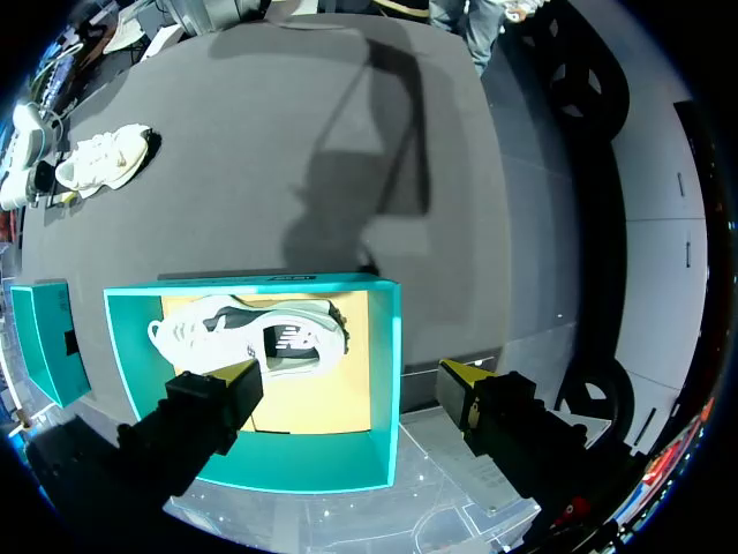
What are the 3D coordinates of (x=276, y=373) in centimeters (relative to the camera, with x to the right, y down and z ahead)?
(-10.0, 11.5, 26.1)

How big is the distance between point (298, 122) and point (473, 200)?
0.330 meters

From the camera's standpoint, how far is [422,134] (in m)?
0.367

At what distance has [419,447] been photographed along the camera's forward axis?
0.271 m

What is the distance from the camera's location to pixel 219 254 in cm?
33.3

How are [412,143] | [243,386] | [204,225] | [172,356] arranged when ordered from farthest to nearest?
[412,143] > [204,225] > [172,356] > [243,386]

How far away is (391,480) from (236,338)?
11.19 inches

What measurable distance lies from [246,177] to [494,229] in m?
0.438

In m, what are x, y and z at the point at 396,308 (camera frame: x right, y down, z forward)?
(0.034, 0.032, 0.236)

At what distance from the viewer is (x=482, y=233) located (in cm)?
39.6

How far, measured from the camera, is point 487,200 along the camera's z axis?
39.4cm

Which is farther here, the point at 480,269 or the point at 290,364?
the point at 480,269

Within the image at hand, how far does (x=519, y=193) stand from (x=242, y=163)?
2.160ft

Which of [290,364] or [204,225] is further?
[204,225]

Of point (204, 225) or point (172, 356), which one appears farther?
point (204, 225)

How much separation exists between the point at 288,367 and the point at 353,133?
0.360 meters

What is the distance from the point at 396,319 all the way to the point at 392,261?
0.499ft

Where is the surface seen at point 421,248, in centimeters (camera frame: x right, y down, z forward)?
(9.6, -4.4, 38.0)

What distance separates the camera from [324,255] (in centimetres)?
35.8

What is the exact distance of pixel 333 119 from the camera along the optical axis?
0.344m

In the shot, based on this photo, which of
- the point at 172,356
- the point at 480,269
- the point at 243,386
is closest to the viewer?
the point at 243,386

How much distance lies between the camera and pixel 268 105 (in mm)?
324

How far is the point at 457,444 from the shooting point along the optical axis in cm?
24.5
